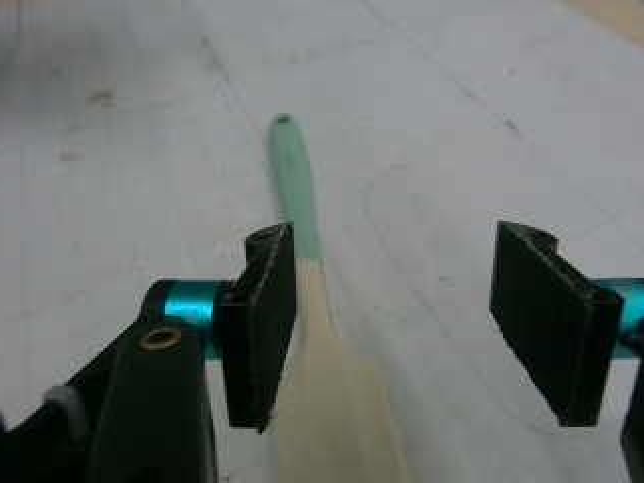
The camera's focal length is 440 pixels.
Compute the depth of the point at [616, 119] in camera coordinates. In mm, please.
Approx. 234 millimetres

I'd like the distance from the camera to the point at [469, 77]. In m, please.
Approx. 0.27 metres

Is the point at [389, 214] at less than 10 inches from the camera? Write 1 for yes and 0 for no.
1

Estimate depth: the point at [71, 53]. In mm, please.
Approx. 331 millimetres

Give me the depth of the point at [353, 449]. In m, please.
Approx. 0.14 metres

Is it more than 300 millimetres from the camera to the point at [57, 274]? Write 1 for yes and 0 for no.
0

